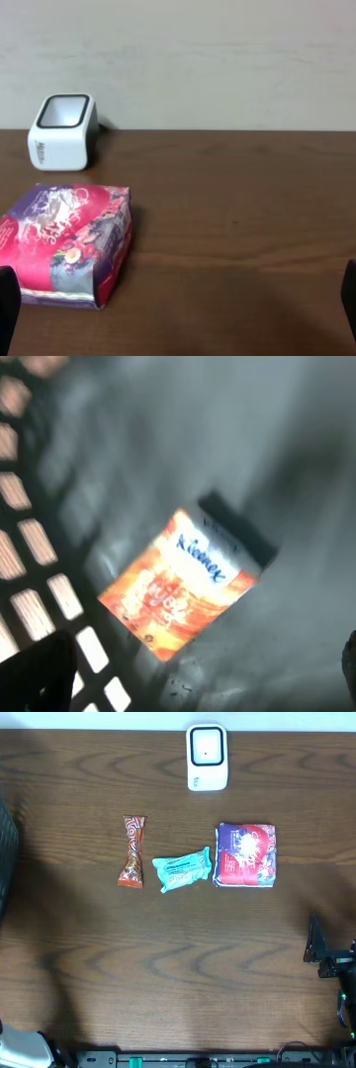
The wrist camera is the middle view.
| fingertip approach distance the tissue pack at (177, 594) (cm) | 6.5 |
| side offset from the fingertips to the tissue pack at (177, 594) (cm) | 1.5 left |
